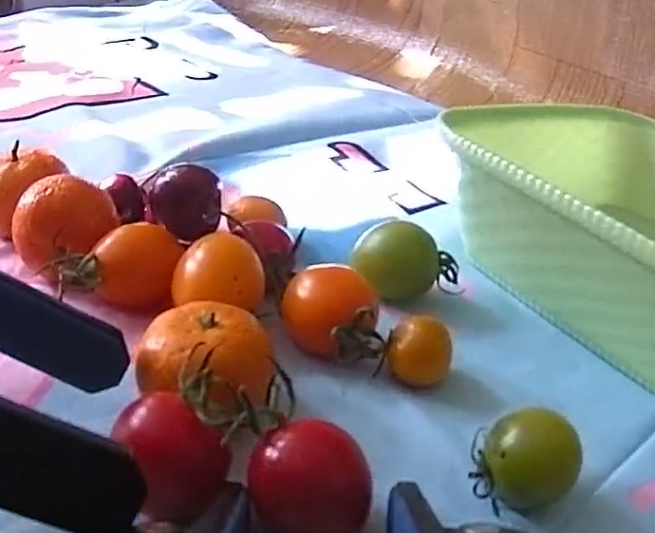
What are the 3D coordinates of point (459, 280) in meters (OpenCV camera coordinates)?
(0.051, 0.005, 0.269)

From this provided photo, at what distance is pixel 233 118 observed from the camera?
407 mm

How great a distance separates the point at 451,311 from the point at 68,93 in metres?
0.306

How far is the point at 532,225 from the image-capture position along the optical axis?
0.238 meters

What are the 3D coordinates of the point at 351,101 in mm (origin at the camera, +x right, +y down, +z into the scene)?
(15, -106, 444)

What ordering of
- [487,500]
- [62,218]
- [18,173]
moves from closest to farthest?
1. [487,500]
2. [62,218]
3. [18,173]

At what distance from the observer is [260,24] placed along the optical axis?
627mm

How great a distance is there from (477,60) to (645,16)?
0.140 m

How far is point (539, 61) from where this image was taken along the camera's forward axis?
0.462 meters

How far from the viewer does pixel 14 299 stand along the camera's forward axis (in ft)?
0.505

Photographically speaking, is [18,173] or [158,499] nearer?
[158,499]

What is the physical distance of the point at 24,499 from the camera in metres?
0.103

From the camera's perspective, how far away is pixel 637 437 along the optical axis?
20.0 cm

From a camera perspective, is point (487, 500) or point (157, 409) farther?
point (487, 500)

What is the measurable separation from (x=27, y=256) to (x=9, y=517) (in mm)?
108

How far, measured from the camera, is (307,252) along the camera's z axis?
0.277m

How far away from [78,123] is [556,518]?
1.078 ft

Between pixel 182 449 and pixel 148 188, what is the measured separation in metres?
0.150

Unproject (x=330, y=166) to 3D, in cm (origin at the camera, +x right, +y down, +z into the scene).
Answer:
(0.2, -5.0, 35.5)

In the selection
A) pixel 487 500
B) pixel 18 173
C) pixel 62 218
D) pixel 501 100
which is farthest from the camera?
pixel 501 100

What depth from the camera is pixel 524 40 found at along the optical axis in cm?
46.6

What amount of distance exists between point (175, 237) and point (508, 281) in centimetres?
12.5

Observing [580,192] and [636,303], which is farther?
[580,192]
